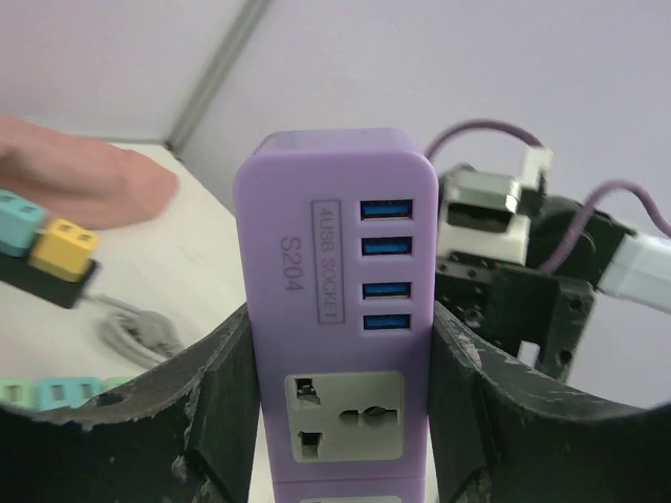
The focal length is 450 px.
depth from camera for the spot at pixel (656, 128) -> approximately 60.5 cm
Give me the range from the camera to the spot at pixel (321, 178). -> approximately 10.5 cm
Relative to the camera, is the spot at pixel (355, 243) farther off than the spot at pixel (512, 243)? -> no
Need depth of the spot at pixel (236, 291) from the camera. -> approximately 63.0 cm
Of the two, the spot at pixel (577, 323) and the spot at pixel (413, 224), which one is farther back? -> the spot at pixel (577, 323)
